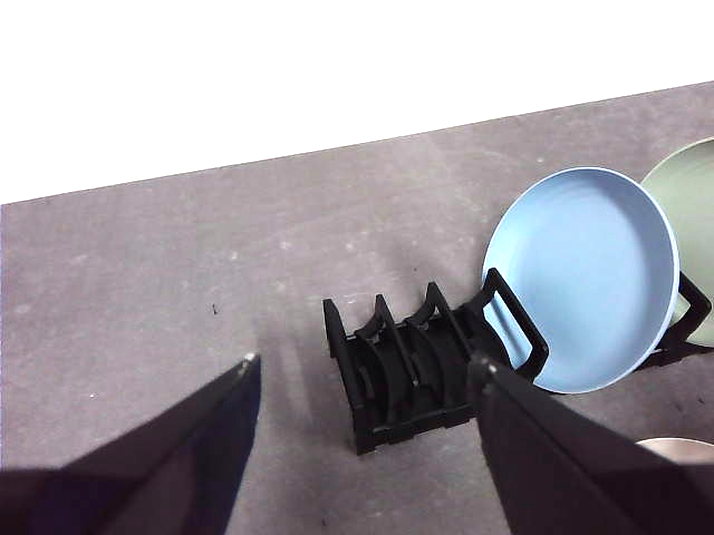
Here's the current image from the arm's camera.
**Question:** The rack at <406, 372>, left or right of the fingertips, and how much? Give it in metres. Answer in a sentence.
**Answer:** I'd say 0.035 m to the right.

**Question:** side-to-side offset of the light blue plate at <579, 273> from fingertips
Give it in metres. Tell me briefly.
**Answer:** From here, 0.199 m to the right.

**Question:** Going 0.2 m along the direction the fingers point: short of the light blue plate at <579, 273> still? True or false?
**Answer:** True.

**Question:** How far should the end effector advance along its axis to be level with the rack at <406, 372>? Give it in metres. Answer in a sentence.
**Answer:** I'd say 0.257 m.

